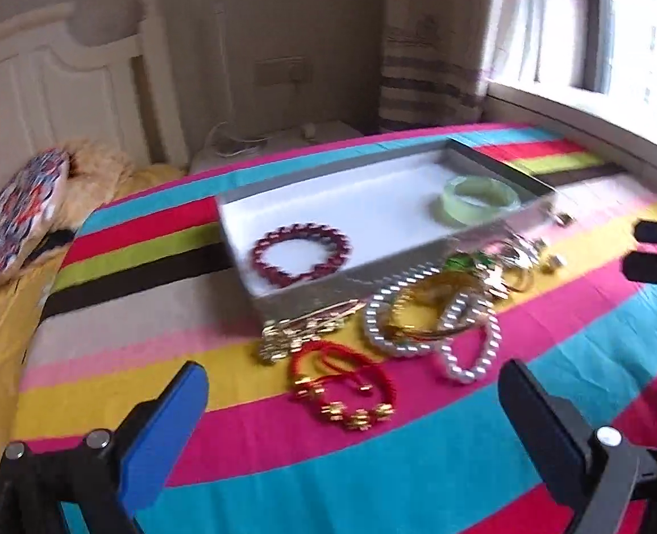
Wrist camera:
Q1. Given the spot at pixel <502, 244> and the spot at pixel <191, 530>, return the one closer to the camera. Reply in plain English.
A1. In the comparison between the spot at pixel <502, 244> and the spot at pixel <191, 530>, the closer to the camera is the spot at pixel <191, 530>.

Q2. Which lies at a shorter distance from the camera: the spot at pixel <88, 53> or the spot at pixel <308, 429>? Reply in plain English.
A2. In this photo, of the spot at pixel <88, 53> and the spot at pixel <308, 429>, the one closer to the camera is the spot at pixel <308, 429>.

Q3. What's the depth to the spot at pixel <303, 510>? Roughly is fine. Reply in plain English.
A3. From the viewpoint of this photo, the spot at pixel <303, 510> is 14 centimeters away.

